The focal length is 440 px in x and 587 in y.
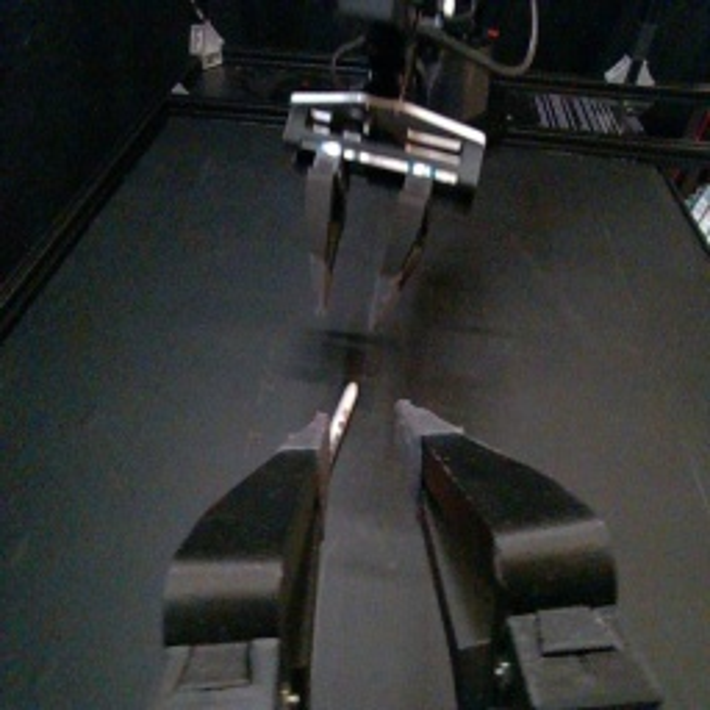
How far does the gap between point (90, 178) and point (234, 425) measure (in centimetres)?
36.5

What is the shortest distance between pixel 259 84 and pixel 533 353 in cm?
58.6

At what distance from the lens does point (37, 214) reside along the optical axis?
0.473 metres

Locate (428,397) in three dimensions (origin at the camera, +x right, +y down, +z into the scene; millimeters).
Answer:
(65, 25, 379)

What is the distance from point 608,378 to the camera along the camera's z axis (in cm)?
39.5

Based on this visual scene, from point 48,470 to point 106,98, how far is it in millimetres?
410

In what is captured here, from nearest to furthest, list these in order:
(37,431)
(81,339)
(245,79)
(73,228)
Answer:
1. (37,431)
2. (81,339)
3. (73,228)
4. (245,79)

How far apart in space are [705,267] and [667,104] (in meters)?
0.348

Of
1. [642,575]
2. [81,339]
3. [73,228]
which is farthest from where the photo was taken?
[73,228]

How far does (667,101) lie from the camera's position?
706 mm

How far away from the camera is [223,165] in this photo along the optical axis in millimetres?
591

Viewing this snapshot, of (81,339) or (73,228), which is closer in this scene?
(81,339)

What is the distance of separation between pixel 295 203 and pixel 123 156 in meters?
0.244

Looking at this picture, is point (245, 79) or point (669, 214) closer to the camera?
point (669, 214)

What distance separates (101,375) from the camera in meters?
0.388

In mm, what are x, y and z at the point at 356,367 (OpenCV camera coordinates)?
(2, 5, 398)

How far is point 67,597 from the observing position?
0.938 feet

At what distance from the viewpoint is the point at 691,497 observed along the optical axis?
1.087ft

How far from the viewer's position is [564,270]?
1.565ft

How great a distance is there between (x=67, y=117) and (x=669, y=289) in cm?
69.9

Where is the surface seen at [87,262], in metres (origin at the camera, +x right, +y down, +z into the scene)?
(-0.295, -0.081, 0.475)

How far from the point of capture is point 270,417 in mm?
367
